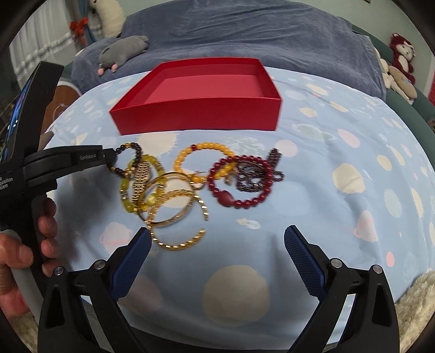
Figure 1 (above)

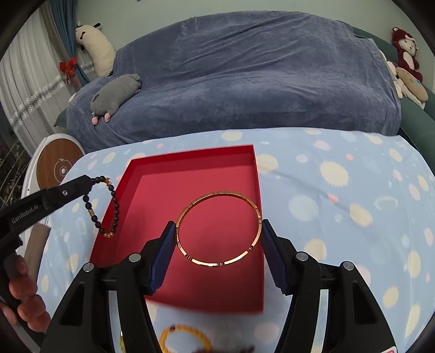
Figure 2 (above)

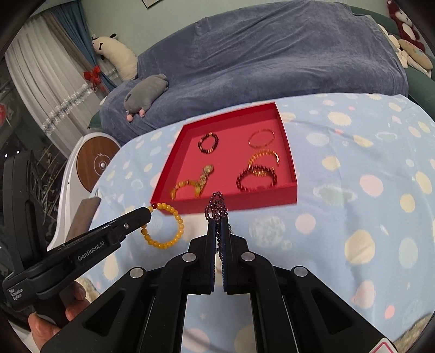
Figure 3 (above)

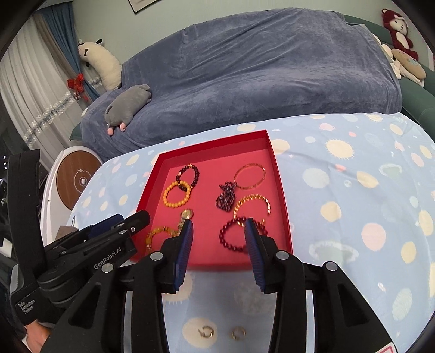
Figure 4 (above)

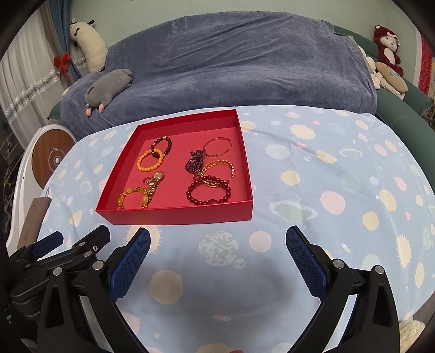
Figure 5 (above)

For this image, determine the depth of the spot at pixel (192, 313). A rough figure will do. 6 in
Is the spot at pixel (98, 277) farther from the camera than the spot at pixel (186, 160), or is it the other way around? the spot at pixel (186, 160)
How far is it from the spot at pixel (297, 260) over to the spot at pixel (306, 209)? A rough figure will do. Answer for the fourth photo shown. 7 in
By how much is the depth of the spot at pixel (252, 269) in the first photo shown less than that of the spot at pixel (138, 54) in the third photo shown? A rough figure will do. 46 in
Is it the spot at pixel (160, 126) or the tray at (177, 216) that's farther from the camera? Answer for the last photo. the spot at pixel (160, 126)
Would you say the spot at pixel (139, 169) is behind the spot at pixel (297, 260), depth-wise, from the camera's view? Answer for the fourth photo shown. yep
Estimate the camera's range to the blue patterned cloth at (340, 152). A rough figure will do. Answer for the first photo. 7 in
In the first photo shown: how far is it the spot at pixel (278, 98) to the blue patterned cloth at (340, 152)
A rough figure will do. 4 in
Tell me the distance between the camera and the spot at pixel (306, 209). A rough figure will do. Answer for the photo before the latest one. 9 in
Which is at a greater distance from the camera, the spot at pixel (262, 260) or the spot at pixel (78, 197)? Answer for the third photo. the spot at pixel (78, 197)
